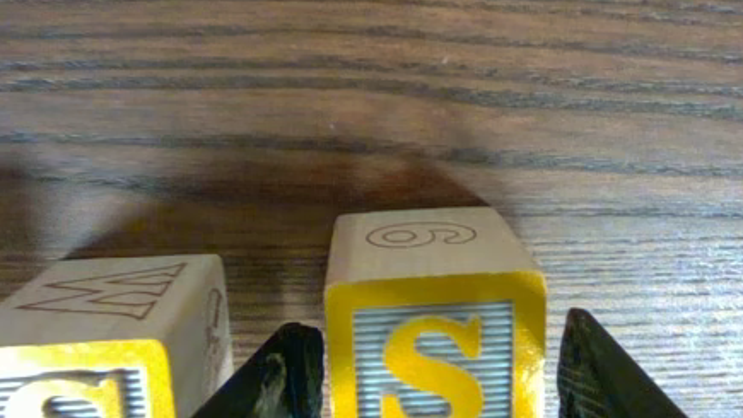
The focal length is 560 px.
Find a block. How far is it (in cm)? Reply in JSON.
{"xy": [432, 280], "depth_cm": 7.6}
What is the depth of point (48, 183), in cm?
9.8
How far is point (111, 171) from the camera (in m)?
0.10
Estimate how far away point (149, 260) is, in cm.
10.0
